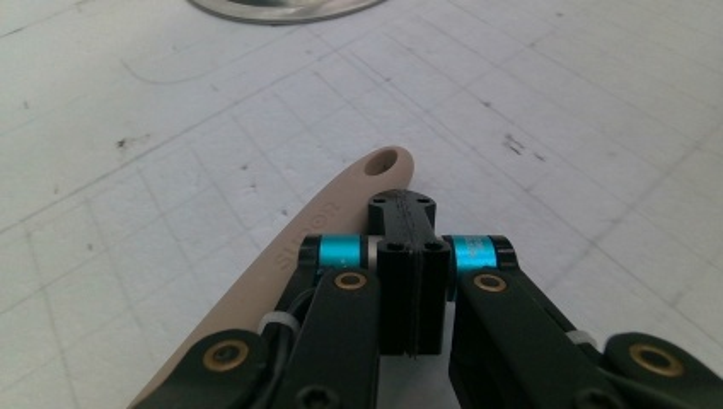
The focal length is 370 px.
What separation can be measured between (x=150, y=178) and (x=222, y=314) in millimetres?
74

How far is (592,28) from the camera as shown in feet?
0.531

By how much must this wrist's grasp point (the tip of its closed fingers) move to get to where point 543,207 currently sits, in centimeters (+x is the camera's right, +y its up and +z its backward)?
(4.8, 0.7, -0.3)

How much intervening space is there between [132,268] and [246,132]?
2.41 inches

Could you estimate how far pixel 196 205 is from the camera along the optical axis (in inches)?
4.94

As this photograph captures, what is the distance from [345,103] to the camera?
14.7 cm

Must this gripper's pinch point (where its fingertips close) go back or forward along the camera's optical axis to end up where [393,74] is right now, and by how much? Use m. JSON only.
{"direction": "forward", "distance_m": 0.040}

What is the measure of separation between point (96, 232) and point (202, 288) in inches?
1.80

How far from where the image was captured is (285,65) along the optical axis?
0.528ft

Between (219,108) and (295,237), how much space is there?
3.34 inches

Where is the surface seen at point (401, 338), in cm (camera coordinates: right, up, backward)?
(0.8, -2.7, -7.5)

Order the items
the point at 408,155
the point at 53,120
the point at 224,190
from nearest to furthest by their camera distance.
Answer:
1. the point at 408,155
2. the point at 224,190
3. the point at 53,120

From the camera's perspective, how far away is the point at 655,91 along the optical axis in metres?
0.140

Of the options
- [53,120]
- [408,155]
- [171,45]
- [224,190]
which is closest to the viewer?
[408,155]

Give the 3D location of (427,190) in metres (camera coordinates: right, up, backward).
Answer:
(0.022, 0.005, -0.123)

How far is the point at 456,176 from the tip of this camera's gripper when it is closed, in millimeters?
30

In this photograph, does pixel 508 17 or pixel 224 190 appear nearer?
pixel 224 190

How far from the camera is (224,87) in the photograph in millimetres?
156

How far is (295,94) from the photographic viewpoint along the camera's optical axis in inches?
5.94

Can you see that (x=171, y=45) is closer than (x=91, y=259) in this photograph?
No

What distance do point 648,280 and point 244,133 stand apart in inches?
5.49

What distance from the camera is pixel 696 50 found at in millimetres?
150

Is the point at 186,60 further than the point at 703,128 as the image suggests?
Yes

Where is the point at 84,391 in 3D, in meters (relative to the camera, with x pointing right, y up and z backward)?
(-0.073, -0.049, -0.097)

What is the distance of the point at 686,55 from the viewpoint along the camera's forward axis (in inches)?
5.86

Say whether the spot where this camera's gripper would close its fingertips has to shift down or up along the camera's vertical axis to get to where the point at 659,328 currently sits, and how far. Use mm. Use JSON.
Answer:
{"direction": "down", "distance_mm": 25}
